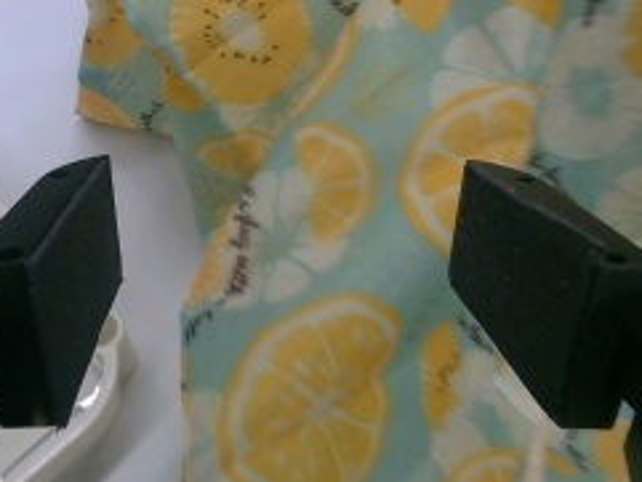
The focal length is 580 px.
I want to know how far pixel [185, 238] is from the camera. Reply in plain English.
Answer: Pixel [185, 238] appears at a camera distance of 26.0 cm.
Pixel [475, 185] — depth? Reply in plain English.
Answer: In camera coordinates, pixel [475, 185] has a depth of 10.4 cm.
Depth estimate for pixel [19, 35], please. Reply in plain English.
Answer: Pixel [19, 35] sits 30.0 cm from the camera.
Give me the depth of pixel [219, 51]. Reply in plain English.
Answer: The distance from the camera to pixel [219, 51] is 18.7 cm.
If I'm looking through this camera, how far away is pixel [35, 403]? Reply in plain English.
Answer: Looking through the camera, pixel [35, 403] is about 7.5 cm away.
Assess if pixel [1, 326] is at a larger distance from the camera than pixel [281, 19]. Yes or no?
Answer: No.
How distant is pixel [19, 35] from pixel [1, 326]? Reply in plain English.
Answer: In the real scene, pixel [1, 326] and pixel [19, 35] are separated by 29.1 cm, point to point.
